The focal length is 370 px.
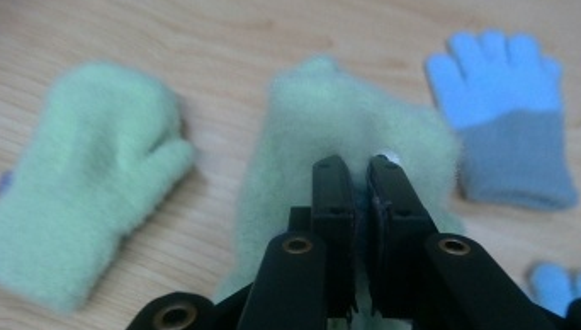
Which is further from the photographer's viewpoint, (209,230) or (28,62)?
(28,62)

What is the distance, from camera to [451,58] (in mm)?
230

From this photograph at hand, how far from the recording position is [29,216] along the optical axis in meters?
0.164

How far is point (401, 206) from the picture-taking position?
0.076 m

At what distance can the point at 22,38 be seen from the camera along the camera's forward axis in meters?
0.237

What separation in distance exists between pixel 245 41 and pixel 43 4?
134 mm

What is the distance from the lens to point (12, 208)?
167 millimetres

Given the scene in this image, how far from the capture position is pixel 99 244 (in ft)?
0.520

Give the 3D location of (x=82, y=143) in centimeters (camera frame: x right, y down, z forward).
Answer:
(-9.8, -1.0, 18.2)

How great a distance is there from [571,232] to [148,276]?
0.693 feet

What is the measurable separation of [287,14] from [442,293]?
23.2cm

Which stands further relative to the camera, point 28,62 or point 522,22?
point 522,22

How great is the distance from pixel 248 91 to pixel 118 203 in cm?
9.6

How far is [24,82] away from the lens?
220 mm

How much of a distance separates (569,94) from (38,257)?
303 millimetres

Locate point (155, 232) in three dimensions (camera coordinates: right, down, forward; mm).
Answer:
(-64, 32, 179)

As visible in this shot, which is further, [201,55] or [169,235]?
[201,55]

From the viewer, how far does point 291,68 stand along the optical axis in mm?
231

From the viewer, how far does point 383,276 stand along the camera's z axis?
2.94 inches

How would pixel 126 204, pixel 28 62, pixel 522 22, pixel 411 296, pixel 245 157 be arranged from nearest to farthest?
1. pixel 411 296
2. pixel 126 204
3. pixel 245 157
4. pixel 28 62
5. pixel 522 22

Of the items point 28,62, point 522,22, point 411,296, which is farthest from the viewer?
point 522,22

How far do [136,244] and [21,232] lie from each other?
1.74 inches

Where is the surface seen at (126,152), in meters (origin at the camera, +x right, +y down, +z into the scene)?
(-0.076, -0.006, 0.177)
